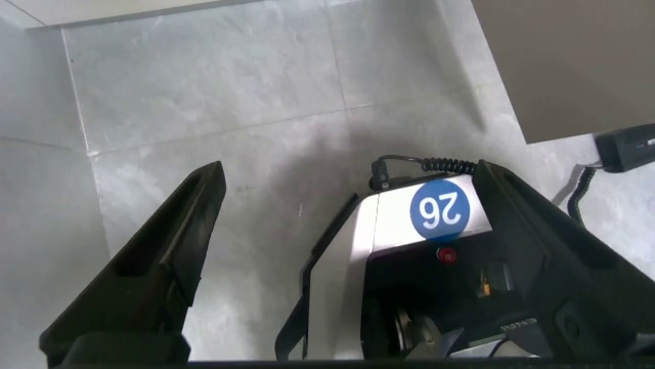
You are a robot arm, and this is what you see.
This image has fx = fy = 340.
| measured distance the point at (358, 173) to the tiled floor at (205, 92) | 38.0 cm |
| the point at (325, 338)-the tiled floor at (205, 92) closer to camera | The point at (325, 338) |
| measured depth of the point at (32, 57) | 58.1 cm |
| camera-to-point at (85, 170) distance | 67.4 cm |
| distance camera to the point at (362, 312) | 52.5 cm |
| nearest to cam (the point at (443, 315)|the point at (245, 213)) | The point at (443, 315) |
| viewer distance to the point at (358, 173) | 75.8 cm |
| real distance the point at (245, 213) to the point at (443, 315) | 44.6 cm |
